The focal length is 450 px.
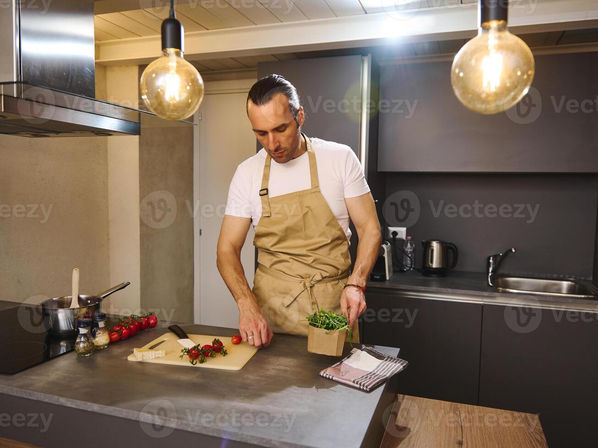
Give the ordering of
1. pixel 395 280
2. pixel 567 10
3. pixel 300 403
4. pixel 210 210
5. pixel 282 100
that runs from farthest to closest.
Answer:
pixel 210 210
pixel 395 280
pixel 567 10
pixel 282 100
pixel 300 403

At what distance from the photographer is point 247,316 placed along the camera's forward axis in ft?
5.27

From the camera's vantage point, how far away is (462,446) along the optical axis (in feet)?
4.15

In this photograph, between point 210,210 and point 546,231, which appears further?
point 210,210

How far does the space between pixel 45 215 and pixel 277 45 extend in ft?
6.06

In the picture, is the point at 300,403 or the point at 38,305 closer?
the point at 300,403

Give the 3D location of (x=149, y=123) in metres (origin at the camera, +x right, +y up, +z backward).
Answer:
(-0.62, 0.42, -1.89)

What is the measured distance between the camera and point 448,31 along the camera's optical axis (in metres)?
2.46

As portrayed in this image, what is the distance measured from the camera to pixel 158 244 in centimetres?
370

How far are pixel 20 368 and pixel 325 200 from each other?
1.22m

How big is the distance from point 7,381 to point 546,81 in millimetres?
3043

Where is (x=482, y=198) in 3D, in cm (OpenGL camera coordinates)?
(132, 19, -320)

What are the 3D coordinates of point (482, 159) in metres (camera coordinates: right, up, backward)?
(1.17, 0.41, -2.83)

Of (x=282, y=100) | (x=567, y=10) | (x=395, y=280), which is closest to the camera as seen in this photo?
(x=282, y=100)

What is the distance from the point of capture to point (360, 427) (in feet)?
3.47

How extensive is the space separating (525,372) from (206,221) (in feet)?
9.17

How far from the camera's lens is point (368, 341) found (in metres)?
2.79

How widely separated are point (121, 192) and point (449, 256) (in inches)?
99.7

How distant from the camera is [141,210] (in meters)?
3.46

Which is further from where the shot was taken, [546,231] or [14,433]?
[546,231]

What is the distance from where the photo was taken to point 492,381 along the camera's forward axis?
2.56 metres

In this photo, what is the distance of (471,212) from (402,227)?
1.65ft

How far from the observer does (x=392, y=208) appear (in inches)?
133
